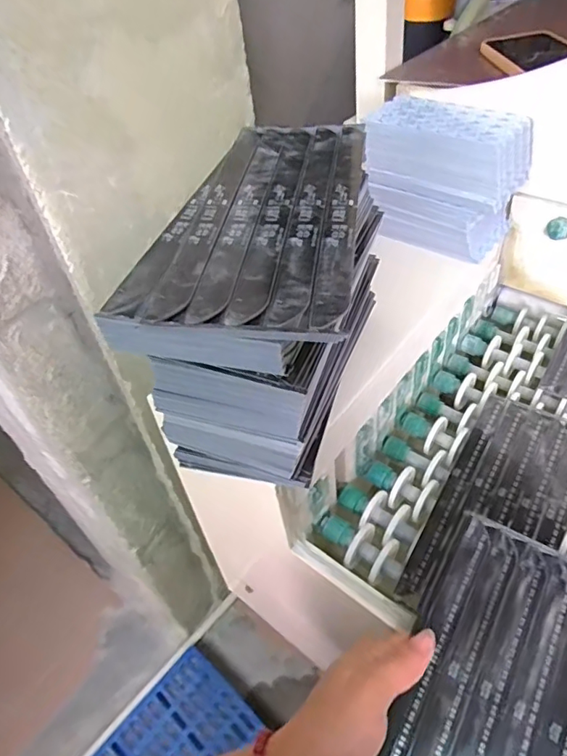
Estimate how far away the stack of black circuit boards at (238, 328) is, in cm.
37.4
